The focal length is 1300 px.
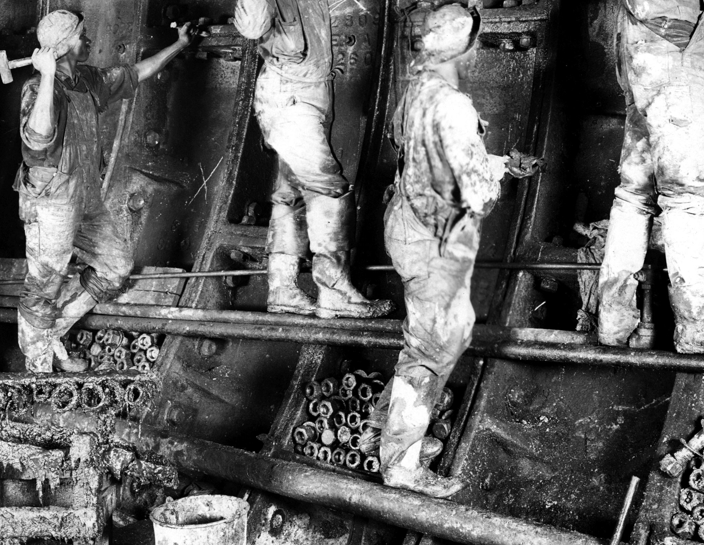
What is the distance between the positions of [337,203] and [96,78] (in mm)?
1528

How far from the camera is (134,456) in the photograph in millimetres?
5098

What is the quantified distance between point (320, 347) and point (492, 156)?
140 centimetres

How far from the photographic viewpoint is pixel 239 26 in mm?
5384

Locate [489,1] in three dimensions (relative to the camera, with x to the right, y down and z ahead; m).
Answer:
(0.65, -1.27, 6.06)

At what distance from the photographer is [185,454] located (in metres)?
5.57

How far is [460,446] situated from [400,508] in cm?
41

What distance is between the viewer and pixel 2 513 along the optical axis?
502cm

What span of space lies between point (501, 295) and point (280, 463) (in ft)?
3.80

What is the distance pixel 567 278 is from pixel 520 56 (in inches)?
43.7

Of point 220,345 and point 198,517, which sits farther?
point 220,345

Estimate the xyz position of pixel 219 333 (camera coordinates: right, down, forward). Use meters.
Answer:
(-0.60, 0.27, 5.93)

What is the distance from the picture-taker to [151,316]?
20.3ft

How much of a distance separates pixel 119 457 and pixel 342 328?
43.6 inches

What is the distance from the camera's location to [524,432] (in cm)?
524

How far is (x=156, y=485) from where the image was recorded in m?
5.32

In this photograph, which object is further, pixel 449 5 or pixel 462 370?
pixel 462 370

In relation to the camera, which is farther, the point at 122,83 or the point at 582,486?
the point at 122,83

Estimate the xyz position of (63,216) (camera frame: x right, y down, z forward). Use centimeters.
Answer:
(-140, -27, 630)

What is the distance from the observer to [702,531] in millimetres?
4428

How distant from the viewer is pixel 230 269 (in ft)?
21.0
